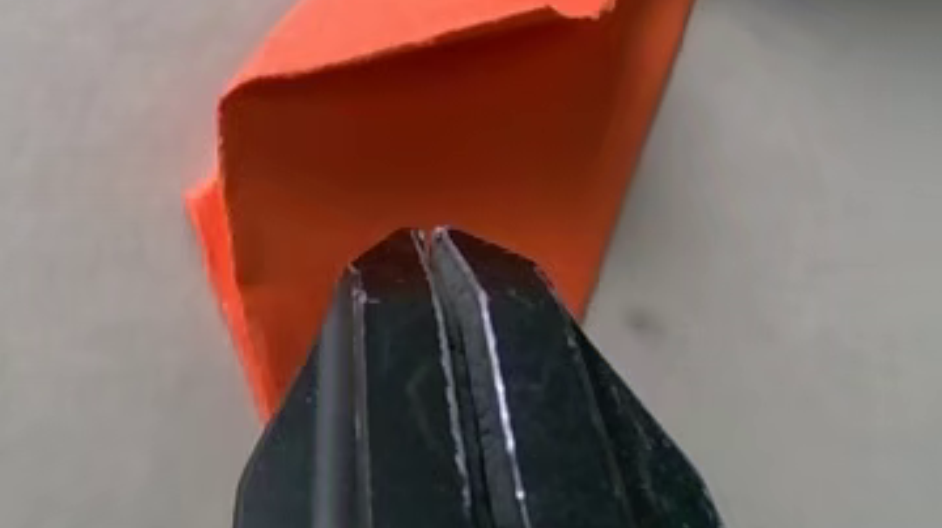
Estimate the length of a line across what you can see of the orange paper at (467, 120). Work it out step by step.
Real size ≈ 4.7 cm
Edge pixels: (259, 46), (627, 177)
Apparent size = √((627 − 259)² + (177 − 46)²) = 391 px
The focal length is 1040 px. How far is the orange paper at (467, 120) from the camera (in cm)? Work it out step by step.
Depth = focal length × real size ÷ apparent size = 1040 × 4.7 ÷ 391 = 12.5 cm
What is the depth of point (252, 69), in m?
0.12
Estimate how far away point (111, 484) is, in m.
0.09
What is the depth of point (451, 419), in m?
0.07
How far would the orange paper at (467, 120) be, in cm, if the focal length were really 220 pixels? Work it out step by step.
Depth = focal length × real size ÷ apparent size = 220 × 4.7 ÷ 391 = 2.6 cm
